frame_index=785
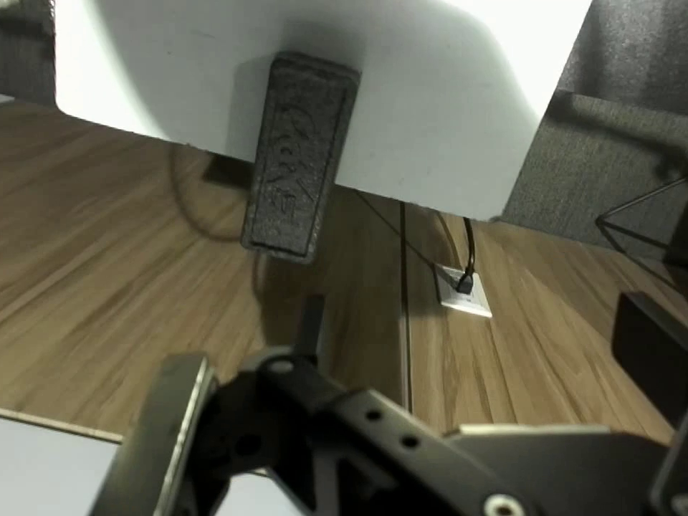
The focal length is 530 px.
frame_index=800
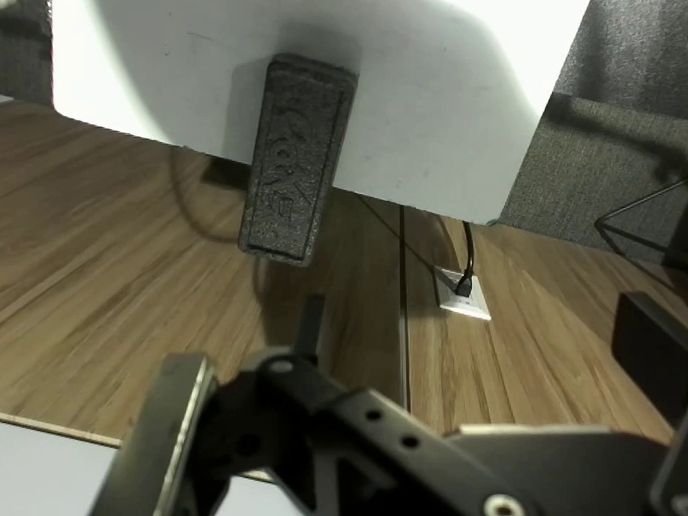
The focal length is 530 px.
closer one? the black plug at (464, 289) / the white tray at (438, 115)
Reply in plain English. the white tray
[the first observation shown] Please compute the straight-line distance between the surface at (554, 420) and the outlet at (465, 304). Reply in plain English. That's roughly 24.5 cm.
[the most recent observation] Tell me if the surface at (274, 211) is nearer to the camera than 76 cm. Yes
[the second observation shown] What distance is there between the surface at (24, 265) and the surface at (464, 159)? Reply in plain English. Roughly 54.8 cm.
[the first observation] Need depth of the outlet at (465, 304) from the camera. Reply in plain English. 80.6 cm or so.
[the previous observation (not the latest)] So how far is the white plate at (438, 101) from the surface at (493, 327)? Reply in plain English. 51.6 cm
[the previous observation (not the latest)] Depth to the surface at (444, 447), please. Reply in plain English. 8.2 cm, roughly.
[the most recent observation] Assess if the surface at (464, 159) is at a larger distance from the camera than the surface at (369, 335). No
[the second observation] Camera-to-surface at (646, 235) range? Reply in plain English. Somewhere near 126.1 cm.
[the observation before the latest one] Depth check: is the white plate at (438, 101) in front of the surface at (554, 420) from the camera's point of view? Yes
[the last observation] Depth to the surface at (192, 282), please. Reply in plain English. The depth is 69.3 cm.
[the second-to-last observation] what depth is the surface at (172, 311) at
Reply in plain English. Depth: 62.1 cm.
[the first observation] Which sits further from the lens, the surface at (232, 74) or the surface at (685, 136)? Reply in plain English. The surface at (685, 136) lies farther out.
